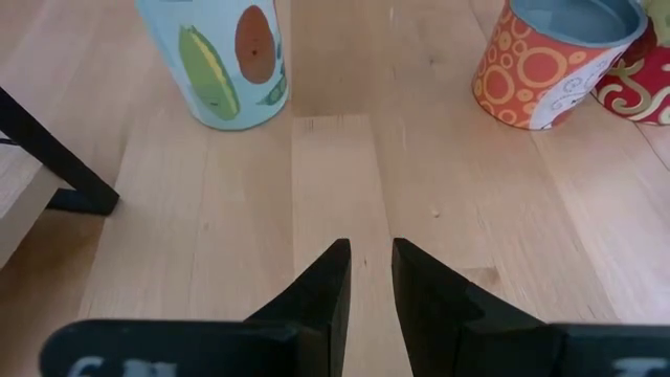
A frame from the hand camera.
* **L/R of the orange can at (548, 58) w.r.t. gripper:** Right
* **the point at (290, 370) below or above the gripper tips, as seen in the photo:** Below
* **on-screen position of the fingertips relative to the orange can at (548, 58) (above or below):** Below
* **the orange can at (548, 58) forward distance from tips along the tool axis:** 3 inches
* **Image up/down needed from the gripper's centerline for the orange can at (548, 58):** Up
